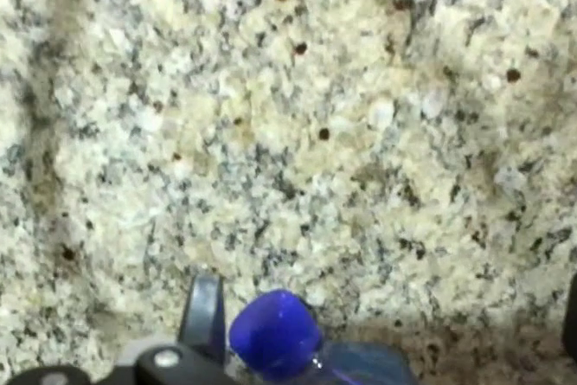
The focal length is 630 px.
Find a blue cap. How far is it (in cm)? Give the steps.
Pixel: (277, 334)
Edge pixels: (246, 366), (307, 305)
Size in pixels = √((307 − 246)² + (366 − 305)²) = 86 px
Physical size ≈ 3.1 cm
Distance = focal length × physical size / size in pixels = 630 × 3.1 / 86 = 22.7 cm
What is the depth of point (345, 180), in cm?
25.3
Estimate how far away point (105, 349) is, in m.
0.28
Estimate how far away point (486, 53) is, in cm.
23.9
